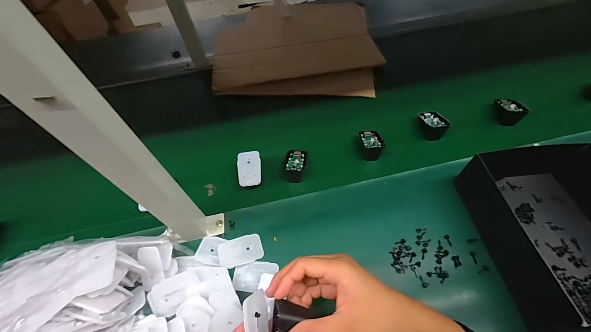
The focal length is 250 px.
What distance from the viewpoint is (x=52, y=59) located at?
7.43 inches

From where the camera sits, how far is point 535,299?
34.7 cm

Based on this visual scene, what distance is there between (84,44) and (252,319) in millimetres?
1445

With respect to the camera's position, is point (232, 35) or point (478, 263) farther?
point (232, 35)

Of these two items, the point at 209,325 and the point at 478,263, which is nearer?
the point at 209,325

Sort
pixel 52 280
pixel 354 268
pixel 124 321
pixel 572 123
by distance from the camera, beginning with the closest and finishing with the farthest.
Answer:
1. pixel 354 268
2. pixel 52 280
3. pixel 124 321
4. pixel 572 123

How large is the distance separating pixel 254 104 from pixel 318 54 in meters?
0.309

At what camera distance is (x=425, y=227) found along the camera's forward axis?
413 mm

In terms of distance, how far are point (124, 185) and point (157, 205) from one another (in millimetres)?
53

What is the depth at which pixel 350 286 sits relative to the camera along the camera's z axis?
25.1 centimetres

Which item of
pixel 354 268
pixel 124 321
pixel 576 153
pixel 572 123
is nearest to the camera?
pixel 354 268

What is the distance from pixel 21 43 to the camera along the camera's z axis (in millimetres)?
167

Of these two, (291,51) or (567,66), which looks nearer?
(291,51)

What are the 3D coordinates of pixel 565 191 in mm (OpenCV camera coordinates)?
(471, 44, 433)

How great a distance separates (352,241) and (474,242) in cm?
18.8

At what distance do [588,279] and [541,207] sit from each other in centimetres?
11.2

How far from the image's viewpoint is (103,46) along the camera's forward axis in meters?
1.151

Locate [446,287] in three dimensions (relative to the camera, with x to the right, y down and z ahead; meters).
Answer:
(0.218, 0.175, 0.358)

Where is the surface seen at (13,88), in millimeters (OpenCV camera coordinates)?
(-203, -56, 179)

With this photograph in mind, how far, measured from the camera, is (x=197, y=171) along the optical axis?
1.023 meters

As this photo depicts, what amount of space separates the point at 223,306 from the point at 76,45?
4.504ft

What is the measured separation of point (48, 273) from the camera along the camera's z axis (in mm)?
323

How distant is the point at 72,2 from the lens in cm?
120.6
